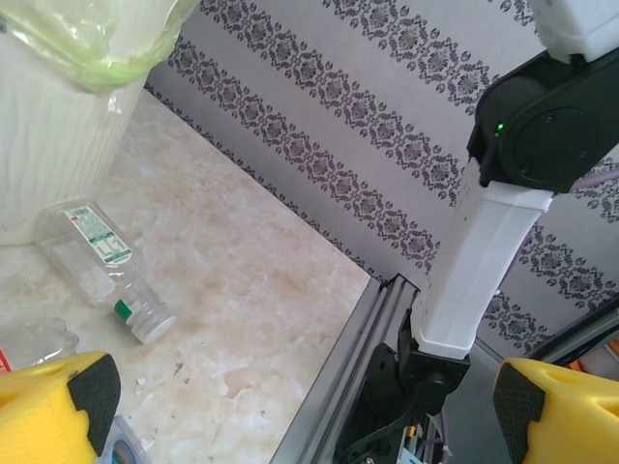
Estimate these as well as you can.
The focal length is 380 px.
physical length of the bottle seen at column 78, row 237 (cm):
16.4
breadth of the green-and-white label seen at column 112, row 250 (cm):
2.7
the green-and-white label seen at column 112, row 250 depth from viewpoint (cm):
37.0
the bottle seen at column 78, row 237 physical width (cm):
7.6
